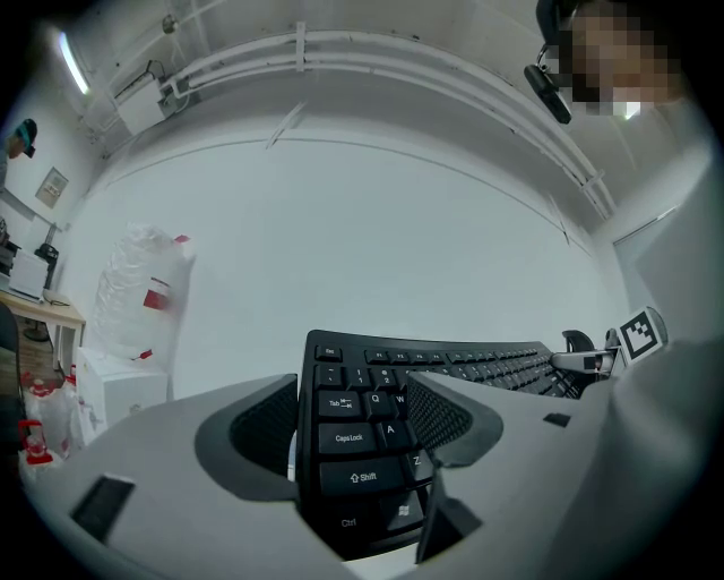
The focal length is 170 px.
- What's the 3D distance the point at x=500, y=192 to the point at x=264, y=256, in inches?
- Roughly 59.7 inches.
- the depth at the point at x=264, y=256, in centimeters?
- I'd estimate 59.3 centimeters.
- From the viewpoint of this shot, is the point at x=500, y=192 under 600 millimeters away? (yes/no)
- No.
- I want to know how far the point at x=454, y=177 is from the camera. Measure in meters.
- Close to 0.867 meters.
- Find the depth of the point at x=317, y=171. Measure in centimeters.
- 74.3 centimeters.
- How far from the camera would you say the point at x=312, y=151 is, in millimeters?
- The depth is 790 millimeters.
